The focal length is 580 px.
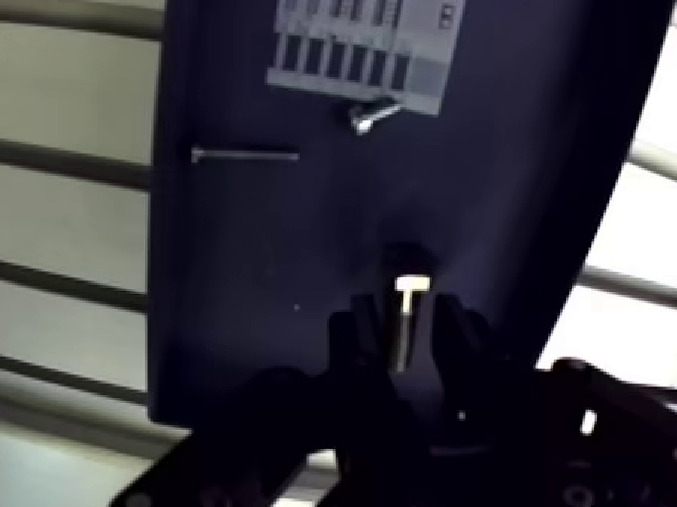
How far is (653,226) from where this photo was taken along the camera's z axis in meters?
0.191

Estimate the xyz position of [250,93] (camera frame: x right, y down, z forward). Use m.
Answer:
(-0.025, -0.046, 0.159)

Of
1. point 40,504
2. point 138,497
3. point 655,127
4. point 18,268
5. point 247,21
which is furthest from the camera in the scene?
point 40,504

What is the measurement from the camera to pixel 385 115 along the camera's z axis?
6.32 inches

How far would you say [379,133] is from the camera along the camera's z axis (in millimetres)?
167

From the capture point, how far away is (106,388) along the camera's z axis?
0.228 meters

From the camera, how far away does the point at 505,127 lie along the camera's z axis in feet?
0.548

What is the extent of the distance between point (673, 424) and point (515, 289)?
89mm

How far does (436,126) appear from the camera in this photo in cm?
16.6

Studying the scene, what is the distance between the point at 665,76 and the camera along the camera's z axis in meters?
0.163

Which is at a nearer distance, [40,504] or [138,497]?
[138,497]

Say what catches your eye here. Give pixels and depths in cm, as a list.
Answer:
- long thin pin (246, 156): 16.5 cm
- barred label (364, 58): 15.6 cm
- short screw (368, 115): 15.8 cm

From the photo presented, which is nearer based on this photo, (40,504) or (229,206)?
(229,206)

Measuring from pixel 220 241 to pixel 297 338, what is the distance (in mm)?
46

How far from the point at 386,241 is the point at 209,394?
88mm

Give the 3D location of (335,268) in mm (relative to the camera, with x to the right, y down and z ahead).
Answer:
(-1, 5, 190)

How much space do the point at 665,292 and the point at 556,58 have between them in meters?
0.118

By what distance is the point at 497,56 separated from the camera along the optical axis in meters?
0.156
